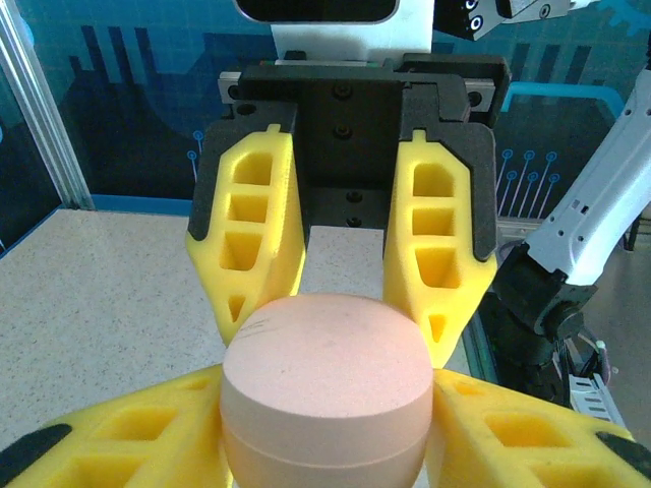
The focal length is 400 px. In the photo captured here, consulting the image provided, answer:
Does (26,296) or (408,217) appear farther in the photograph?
(26,296)

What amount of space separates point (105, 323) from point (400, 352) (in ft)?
1.796

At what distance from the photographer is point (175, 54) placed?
618mm

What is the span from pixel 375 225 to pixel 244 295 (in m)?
0.081

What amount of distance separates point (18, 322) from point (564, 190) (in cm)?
86.8

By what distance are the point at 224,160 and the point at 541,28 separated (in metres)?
0.621

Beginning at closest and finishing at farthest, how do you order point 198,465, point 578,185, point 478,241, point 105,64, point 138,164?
point 198,465 → point 478,241 → point 578,185 → point 105,64 → point 138,164

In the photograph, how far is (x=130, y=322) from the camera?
20.49 inches

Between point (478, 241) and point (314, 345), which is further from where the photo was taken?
point (478, 241)

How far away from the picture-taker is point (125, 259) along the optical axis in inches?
24.48

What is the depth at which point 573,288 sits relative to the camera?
14.91 inches

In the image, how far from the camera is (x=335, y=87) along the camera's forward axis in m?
0.121

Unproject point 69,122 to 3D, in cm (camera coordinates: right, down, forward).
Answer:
(-46.0, -21.8, 70.5)

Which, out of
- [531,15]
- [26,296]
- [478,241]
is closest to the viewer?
[478,241]

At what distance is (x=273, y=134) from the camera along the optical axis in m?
0.111

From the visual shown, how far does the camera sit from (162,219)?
71.4cm

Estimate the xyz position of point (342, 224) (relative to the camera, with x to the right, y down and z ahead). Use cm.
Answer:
(0.7, -0.8, 16.5)

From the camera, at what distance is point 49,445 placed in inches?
2.29

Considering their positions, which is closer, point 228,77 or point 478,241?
point 478,241

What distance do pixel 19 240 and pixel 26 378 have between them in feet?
1.062

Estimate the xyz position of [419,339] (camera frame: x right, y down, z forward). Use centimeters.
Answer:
(1.9, 1.9, 7.8)

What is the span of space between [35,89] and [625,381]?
96.1cm

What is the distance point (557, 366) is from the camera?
1.556 ft
